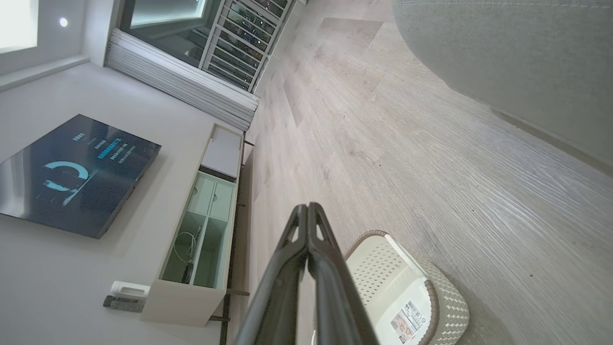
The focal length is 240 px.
Depth of the spot at pixel column 455, row 74 from the viewer, in cm?
Answer: 34.3
Depth of the spot at pixel column 441, row 93 from the viewer, in cm?
Answer: 67.3
Depth of the spot at pixel column 453, row 157 from the viewer, in cm?
Answer: 57.0
Depth of the spot at pixel column 449, row 105 from the viewer, in cm?
Answer: 63.5
Depth of the spot at pixel column 569, row 123 from the viewer, in cm?
Answer: 22.5
Depth of the spot at pixel column 333, row 192 from the viewer, in cm?
Answer: 99.6
